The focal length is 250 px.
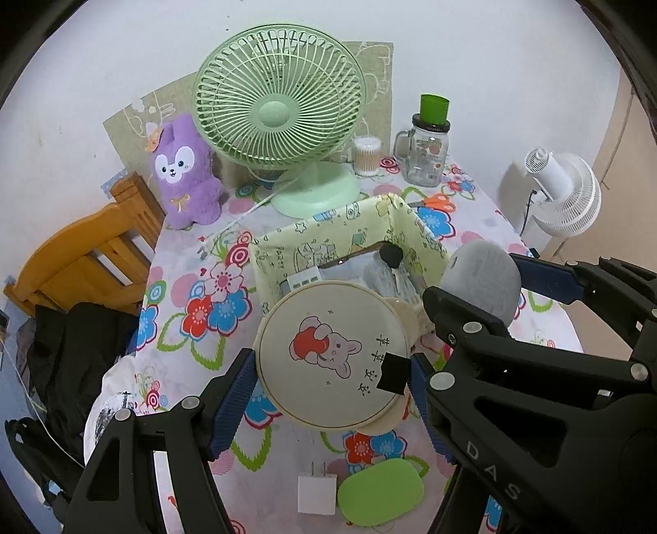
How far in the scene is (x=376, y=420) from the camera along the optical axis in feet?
0.337

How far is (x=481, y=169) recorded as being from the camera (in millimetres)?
615

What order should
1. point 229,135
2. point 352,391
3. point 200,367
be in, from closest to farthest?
point 352,391, point 229,135, point 200,367

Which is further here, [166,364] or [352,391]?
[166,364]

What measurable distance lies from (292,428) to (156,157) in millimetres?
507

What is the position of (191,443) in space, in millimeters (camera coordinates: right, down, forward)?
(-40, 44, 53)

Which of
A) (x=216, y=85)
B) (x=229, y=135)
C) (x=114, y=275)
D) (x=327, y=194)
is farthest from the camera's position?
(x=114, y=275)

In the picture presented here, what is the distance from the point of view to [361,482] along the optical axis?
0.686ft

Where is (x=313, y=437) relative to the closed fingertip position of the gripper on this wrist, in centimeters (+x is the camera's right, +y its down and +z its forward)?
(-2.0, 13.5, 11.8)

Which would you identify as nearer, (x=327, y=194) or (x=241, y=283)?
(x=241, y=283)

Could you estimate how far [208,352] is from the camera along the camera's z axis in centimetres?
31.1

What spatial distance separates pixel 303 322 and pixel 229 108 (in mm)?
263

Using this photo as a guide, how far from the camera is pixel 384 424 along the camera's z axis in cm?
10.2

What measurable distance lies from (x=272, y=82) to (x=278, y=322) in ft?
0.821

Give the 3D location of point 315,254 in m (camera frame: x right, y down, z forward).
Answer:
(-0.019, -0.042, 0.323)

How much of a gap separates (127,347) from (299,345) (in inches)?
33.68

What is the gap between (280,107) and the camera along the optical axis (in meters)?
0.223

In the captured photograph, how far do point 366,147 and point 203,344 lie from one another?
447 millimetres

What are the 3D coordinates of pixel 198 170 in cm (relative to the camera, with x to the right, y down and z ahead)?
(-24.1, -21.2, 37.8)

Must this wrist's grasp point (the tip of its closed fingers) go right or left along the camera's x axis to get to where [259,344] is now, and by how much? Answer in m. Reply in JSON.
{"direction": "left", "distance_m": 0.034}

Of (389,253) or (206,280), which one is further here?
(206,280)

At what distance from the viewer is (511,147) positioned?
546 millimetres

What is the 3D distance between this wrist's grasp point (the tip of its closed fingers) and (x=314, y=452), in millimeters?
186

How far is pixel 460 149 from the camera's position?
0.549m

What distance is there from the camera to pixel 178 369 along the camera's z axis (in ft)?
0.978

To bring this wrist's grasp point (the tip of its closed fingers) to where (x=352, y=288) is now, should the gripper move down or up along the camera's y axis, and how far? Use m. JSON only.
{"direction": "up", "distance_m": 0.034}

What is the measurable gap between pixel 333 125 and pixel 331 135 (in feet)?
0.063
